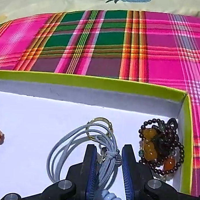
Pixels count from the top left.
Operator: I want to know how far the spot at pixel (x=21, y=157) is from the camera.
Robot: 0.14 m.
Operator: Can you tell me whether the spot at pixel (x=159, y=18) or the spot at pixel (x=18, y=115) is closer to the camera?
Robot: The spot at pixel (x=18, y=115).
Operator: How much further away from here is the spot at pixel (x=69, y=35) than the spot at pixel (x=106, y=116)?
Robot: 0.10 m.
Operator: Find the distance between the spot at pixel (x=4, y=123) and the spot at pixel (x=18, y=115).
Robot: 0.02 m.
